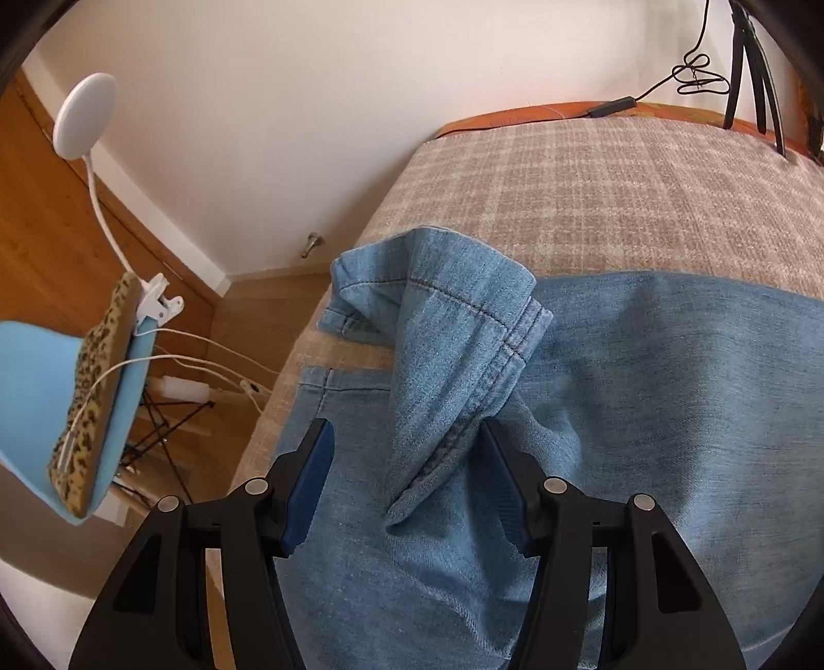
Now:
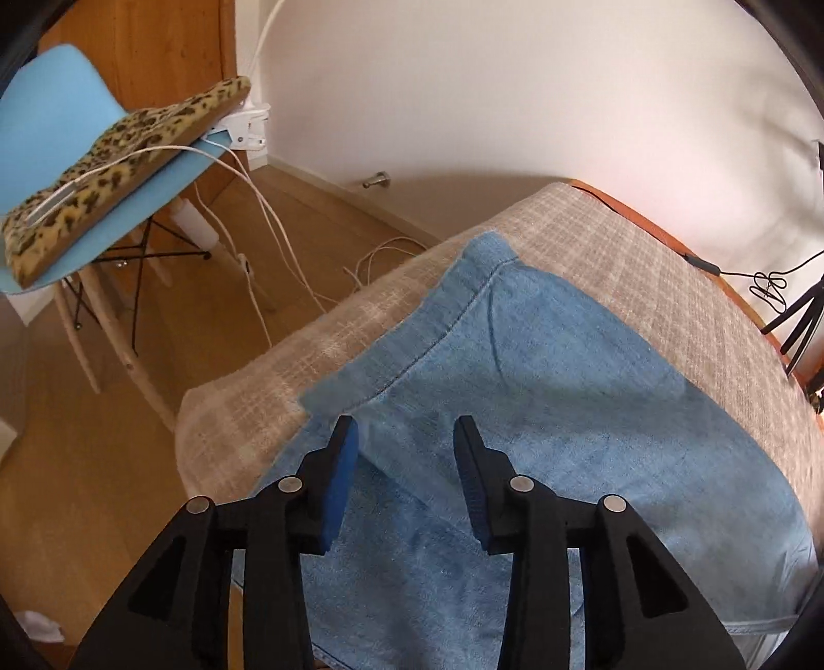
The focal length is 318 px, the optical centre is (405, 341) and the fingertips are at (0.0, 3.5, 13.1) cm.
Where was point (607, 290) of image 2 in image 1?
[482, 239]
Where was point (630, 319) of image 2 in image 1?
[517, 256]
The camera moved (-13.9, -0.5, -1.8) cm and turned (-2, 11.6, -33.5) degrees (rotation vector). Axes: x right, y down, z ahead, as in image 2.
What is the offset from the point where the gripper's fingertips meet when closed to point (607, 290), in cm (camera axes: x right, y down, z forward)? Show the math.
Match in image 1: (482, 239)
Lens distortion: too large to triangulate
Depth ~ 24.5 cm
Right of the camera ~ 18.5 cm
Down from the camera ~ -4.6 cm
Offset = (right, down, depth) - fingertips = (18.5, -4.6, 24.5) - (0.0, 3.5, 13.1) = (18.5, -8.1, 11.4) cm
Between the fingers? no
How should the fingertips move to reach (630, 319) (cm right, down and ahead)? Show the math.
Match in image 1: (517, 256)
Lens distortion: too large to triangulate
Depth ~ 22.4 cm
Right of the camera ~ 19.4 cm
Down from the camera ~ -1.9 cm
Offset = (right, down, depth) - fingertips = (19.4, -1.9, 22.4) - (0.0, 3.5, 13.1) = (19.4, -5.4, 9.3) cm
Between the fingers? no
